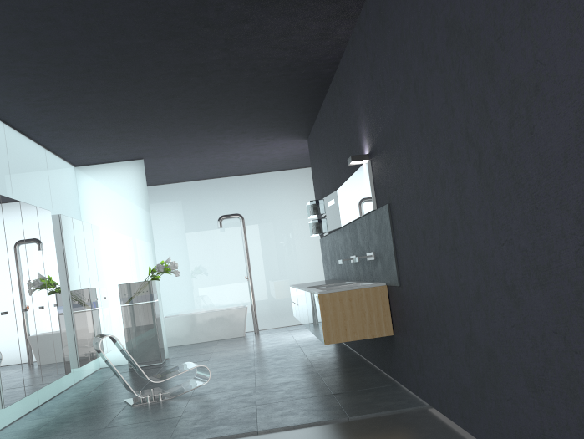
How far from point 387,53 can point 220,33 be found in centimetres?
195

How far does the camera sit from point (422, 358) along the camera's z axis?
21.3 ft

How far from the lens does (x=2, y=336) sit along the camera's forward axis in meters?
7.62

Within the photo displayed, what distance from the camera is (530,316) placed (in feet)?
12.4

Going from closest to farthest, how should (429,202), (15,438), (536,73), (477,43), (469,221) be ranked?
(536,73)
(477,43)
(469,221)
(429,202)
(15,438)

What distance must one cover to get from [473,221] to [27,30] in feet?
14.8

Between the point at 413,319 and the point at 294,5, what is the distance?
312 cm

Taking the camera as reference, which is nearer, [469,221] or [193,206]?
[469,221]

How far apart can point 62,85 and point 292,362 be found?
16.2 ft

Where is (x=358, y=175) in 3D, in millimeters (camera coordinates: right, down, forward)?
(766, -510, 8576)

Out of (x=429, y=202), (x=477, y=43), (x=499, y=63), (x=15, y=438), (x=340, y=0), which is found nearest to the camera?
(x=499, y=63)

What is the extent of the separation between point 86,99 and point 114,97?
332mm

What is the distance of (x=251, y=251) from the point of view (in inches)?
706

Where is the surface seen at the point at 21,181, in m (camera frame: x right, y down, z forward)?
(-3.75, -0.51, 10.50)

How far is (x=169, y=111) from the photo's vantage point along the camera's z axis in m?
10.6

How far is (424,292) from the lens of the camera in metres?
6.13

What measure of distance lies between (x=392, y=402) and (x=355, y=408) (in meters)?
0.35

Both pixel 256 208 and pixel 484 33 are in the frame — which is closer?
pixel 484 33

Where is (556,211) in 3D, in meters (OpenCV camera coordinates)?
(1.20, -0.03, 3.33)

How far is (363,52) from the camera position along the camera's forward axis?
7.52 meters

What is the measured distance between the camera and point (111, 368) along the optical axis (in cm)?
900

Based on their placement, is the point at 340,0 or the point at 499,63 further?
the point at 340,0

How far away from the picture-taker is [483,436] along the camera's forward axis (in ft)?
16.0
